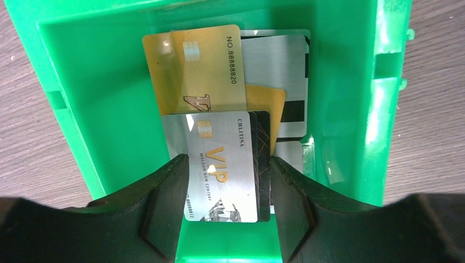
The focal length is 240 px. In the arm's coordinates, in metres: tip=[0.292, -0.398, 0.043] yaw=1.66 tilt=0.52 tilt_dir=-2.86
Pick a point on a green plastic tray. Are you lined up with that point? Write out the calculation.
Green plastic tray: at (81, 35)
Where the gripper would land: (228, 161)
Gap right in the image ~ -0.056 m
Gap up in the image ~ 0.073 m
Image right, in the arm's axes = (cos(yaw), sin(yaw)) = (cos(1.66), sin(1.66)) = (-0.089, 0.996)
Image up, in the arm's axes = (-sin(yaw), cos(yaw)) = (-0.996, -0.089)
Move = gap right * image right + gap up * image up = -0.056 * (-0.089, 0.996) + 0.073 * (-0.996, -0.089) = (-0.068, -0.062) m
Target = tip + move = (0.292, -0.398) + (-0.068, -0.062) = (0.224, -0.460) m
Length of the move = sqrt((-0.068)**2 + (-0.062)**2) = 0.092 m
Lined up (within 0.02 m)? 0.092 >= 0.02, so no
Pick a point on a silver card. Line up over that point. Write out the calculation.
Silver card: at (209, 135)
Where the gripper would land: (228, 161)
Gap right in the image ~ -0.012 m
Gap up in the image ~ 0.017 m
Image right, in the arm's axes = (cos(yaw), sin(yaw)) = (cos(1.66), sin(1.66)) = (-0.089, 0.996)
Image up, in the arm's axes = (-sin(yaw), cos(yaw)) = (-0.996, -0.089)
Move = gap right * image right + gap up * image up = -0.012 * (-0.089, 0.996) + 0.017 * (-0.996, -0.089) = (-0.016, -0.013) m
Target = tip + move = (0.292, -0.398) + (-0.016, -0.013) = (0.276, -0.411) m
Length of the move = sqrt((-0.016)**2 + (-0.013)**2) = 0.021 m
Lined up before the move (within 0.02 m)? 0.021 >= 0.02, so no
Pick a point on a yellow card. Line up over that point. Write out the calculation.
Yellow card: at (194, 57)
Where the gripper would land: (228, 161)
Gap right in the image ~ -0.017 m
Gap up in the image ~ 0.063 m
Image right, in the arm's axes = (cos(yaw), sin(yaw)) = (cos(1.66), sin(1.66)) = (-0.089, 0.996)
Image up, in the arm's axes = (-sin(yaw), cos(yaw)) = (-0.996, -0.089)
Move = gap right * image right + gap up * image up = -0.017 * (-0.089, 0.996) + 0.063 * (-0.996, -0.089) = (-0.061, -0.023) m
Target = tip + move = (0.292, -0.398) + (-0.061, -0.023) = (0.231, -0.421) m
Length of the move = sqrt((-0.061)**2 + (-0.023)**2) = 0.065 m
Lined up before the move (within 0.02 m)? 0.065 >= 0.02, so no
